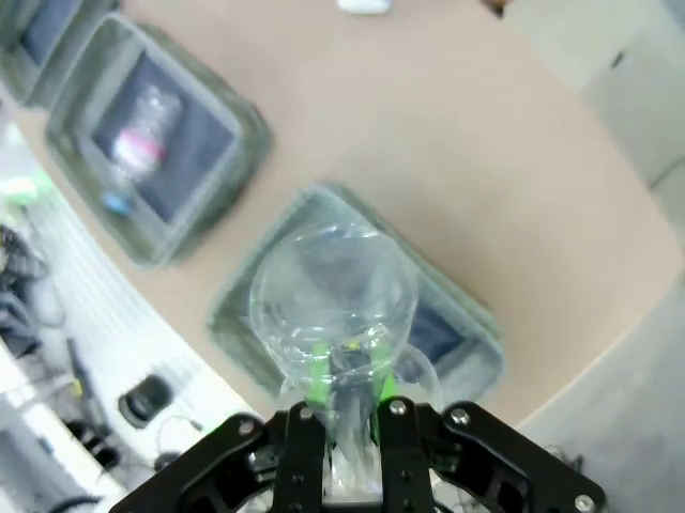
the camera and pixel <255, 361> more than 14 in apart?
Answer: Yes
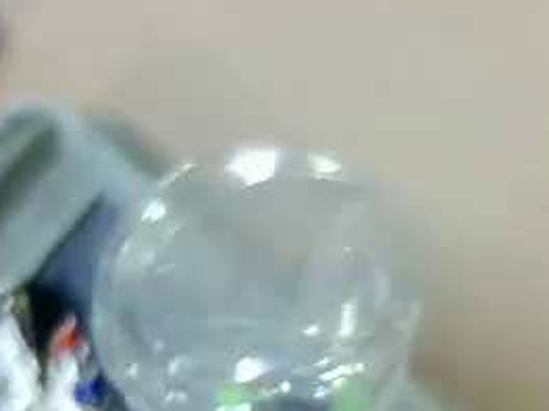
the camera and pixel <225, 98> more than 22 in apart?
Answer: No
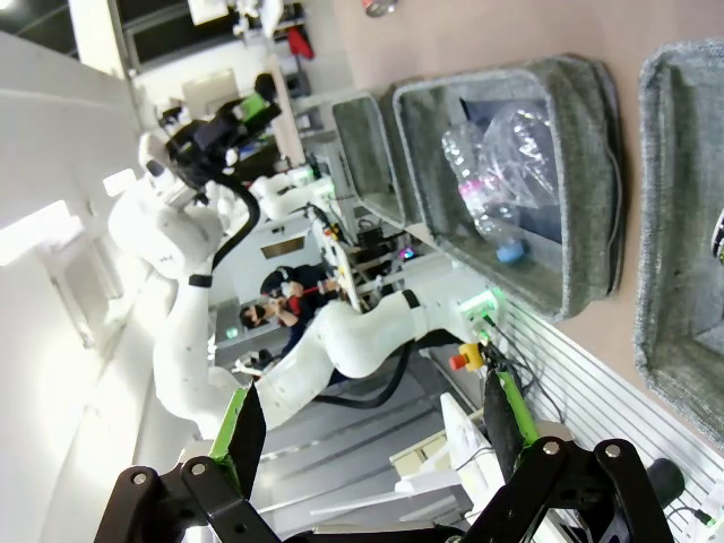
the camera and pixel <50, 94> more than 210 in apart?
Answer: No
